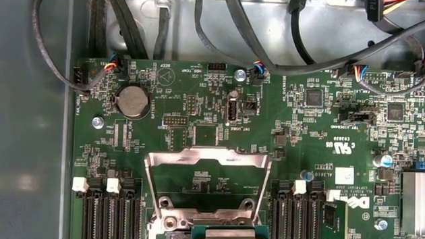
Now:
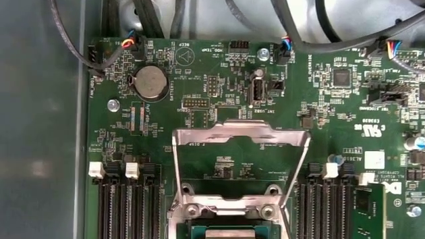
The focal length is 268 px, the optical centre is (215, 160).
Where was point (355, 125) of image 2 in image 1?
[327, 143]
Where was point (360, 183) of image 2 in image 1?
[327, 199]
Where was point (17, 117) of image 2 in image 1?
[3, 141]
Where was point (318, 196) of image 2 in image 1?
[290, 210]
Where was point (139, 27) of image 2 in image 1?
[125, 46]
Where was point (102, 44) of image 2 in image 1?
[88, 65]
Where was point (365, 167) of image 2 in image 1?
[336, 182]
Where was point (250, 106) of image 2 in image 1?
[227, 124]
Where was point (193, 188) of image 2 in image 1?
[172, 201]
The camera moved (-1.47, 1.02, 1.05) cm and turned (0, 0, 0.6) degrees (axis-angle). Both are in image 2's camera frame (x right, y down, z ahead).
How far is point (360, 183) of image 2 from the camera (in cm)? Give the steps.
Match in image 1: (327, 199)
Lens distortion: small
With the camera's turn undone = (327, 199) rotated by (0, 0, -0.6) degrees = (327, 198)
Parallax in x = 327 - 360 = -33 px
Pixels from centre = 327 - 215 = 112 px
Depth = (focal length × move right - pixels from centre × move ahead) / parallax = (268 × (-1.47) - 112 × 1.05) / (-33) = (-393.96 - 117.6) / (-33) = -511.56 / (-33) = 15.5 cm
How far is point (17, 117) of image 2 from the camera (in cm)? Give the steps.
Match in image 1: (3, 141)
Lens distortion: small
With the camera's turn undone = (3, 141) rotated by (0, 0, -0.6) degrees = (3, 143)
Parallax in y = 143 - 117 = 26 px
Pixels from centre = 143 - 160 = -17 px
Depth = (focal length × move down - pixels from centre × move ahead) / parallax = (268 × 1.02 - (-17) × 1.05) / 26 = (273.36 - (-17.85)) / 26 = 291.21 / 26 = 11.2 cm
